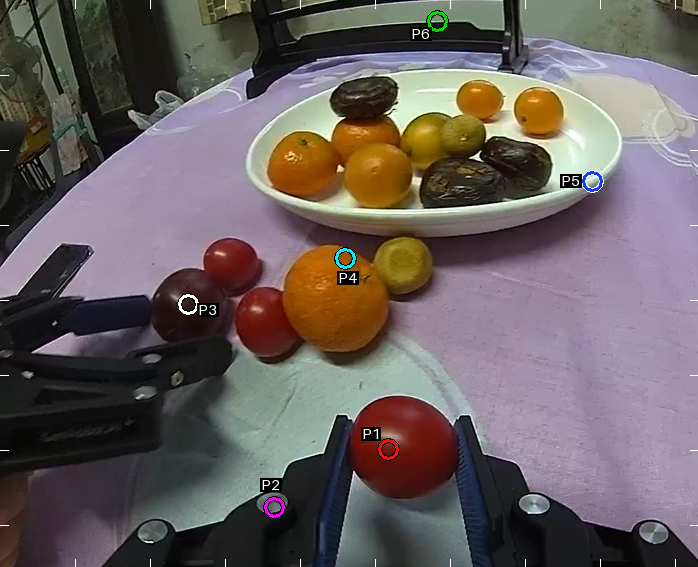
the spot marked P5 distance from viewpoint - 16.8 cm
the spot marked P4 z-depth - 16.1 cm
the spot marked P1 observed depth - 9.8 cm
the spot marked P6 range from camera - 93.6 cm
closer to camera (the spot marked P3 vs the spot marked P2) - the spot marked P2
